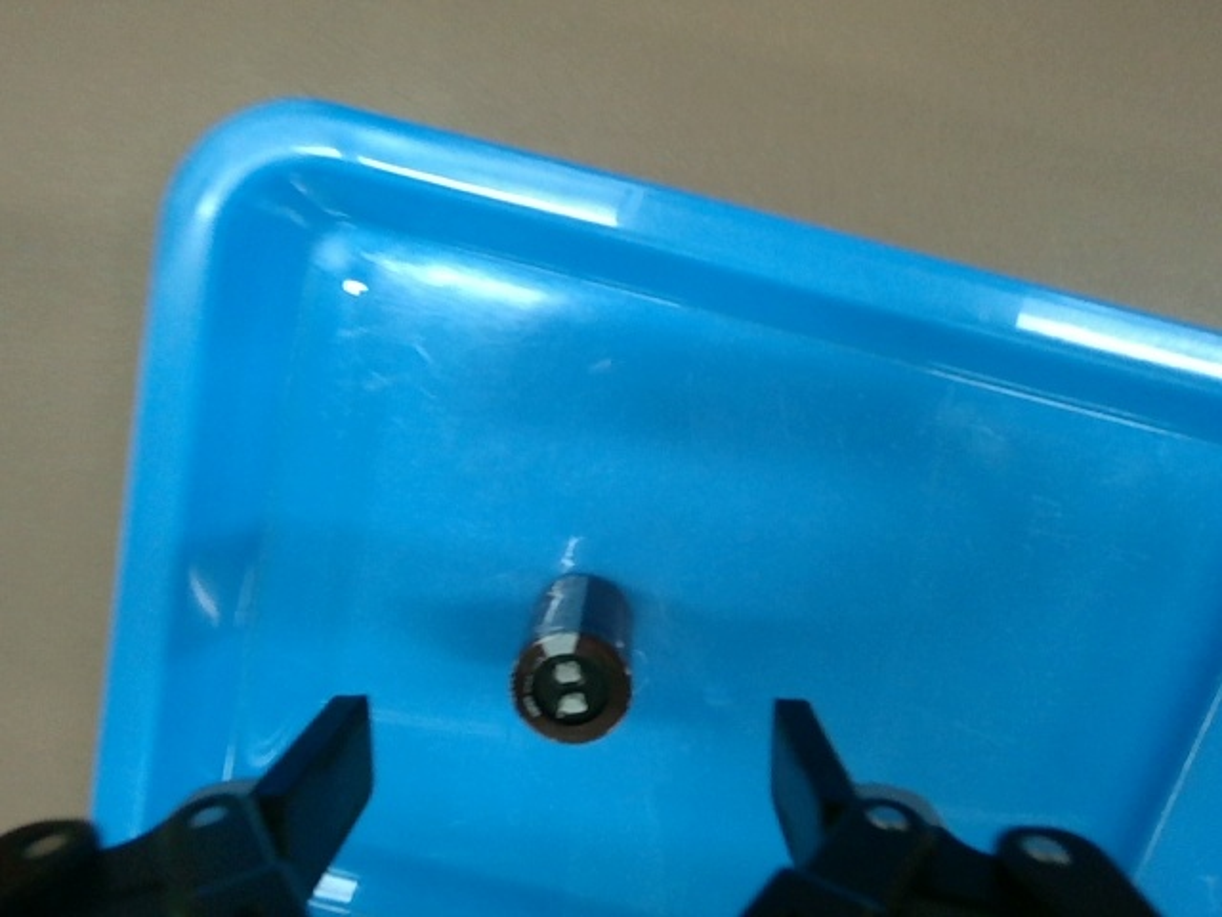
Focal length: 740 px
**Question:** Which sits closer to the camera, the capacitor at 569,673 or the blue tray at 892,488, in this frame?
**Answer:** the capacitor

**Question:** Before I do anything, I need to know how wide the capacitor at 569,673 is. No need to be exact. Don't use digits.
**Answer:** twenty-seven millimetres

